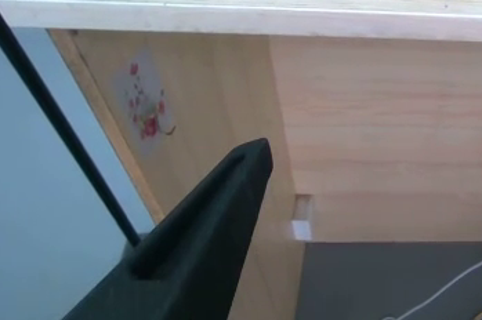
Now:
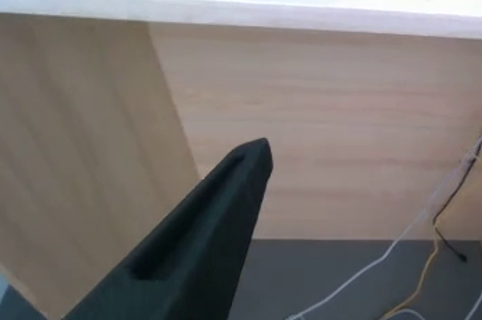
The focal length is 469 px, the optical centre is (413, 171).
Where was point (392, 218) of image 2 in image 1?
[478, 220]
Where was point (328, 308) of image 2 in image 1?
[419, 310]
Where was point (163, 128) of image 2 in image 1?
[278, 136]
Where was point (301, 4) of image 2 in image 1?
out of view
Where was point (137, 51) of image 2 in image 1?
[264, 60]
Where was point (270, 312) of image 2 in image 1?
[363, 315]
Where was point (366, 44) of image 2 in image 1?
out of view
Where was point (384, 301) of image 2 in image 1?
[474, 303]
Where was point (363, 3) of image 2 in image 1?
out of view
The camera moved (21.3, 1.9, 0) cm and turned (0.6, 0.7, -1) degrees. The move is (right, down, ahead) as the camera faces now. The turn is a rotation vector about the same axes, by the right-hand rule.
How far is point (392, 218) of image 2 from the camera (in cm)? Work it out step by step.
Match in image 1: (478, 220)
Lens distortion: small
With the camera's turn undone = (478, 220) rotated by (-0.6, -0.7, 1) degrees = (471, 226)
Shift in x = 471 - 392 = 79 px
Pixels from centre = 471 - 413 = 58 px
Depth = (focal length · move right - pixels from centre · move ahead) / shift = (469 · 21.3 - 58 · 0) / 79 = (9989.7 - 0) / 79 = 9989.7 / 79 = 126.5 cm
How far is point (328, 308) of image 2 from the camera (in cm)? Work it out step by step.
Match in image 1: (419, 310)
Lens distortion: small
With the camera's turn undone = (419, 310) rotated by (-0.6, -0.7, 1) degrees = (411, 315)
Shift in x = 411 - 328 = 83 px
Pixels from centre = 411 - 413 = -2 px
Depth = (focal length · move right - pixels from centre · move ahead) / shift = (469 · 21.3 - (-2) · 0) / 83 = (9989.7 - 0) / 83 = 9989.7 / 83 = 120.4 cm
